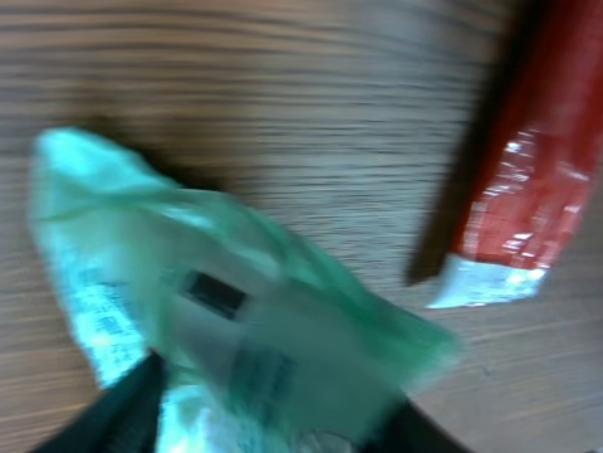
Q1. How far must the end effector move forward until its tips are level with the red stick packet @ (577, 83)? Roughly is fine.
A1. 2 cm

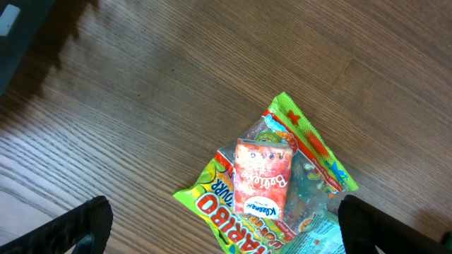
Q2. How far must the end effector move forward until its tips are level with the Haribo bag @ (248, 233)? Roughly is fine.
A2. 10 cm

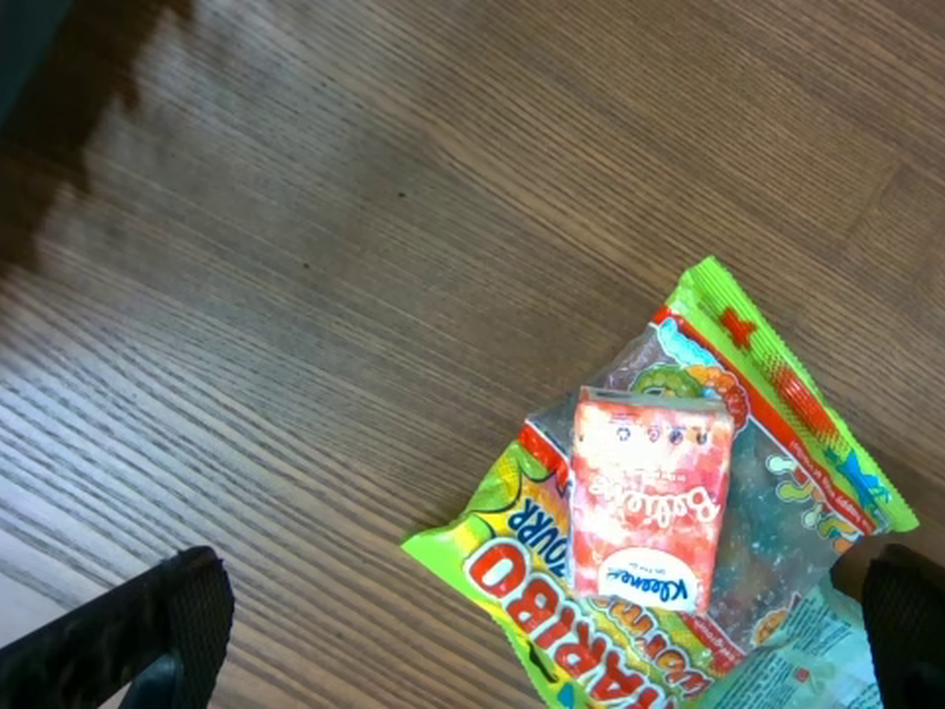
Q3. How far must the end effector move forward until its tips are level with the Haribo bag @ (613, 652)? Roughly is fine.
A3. 10 cm

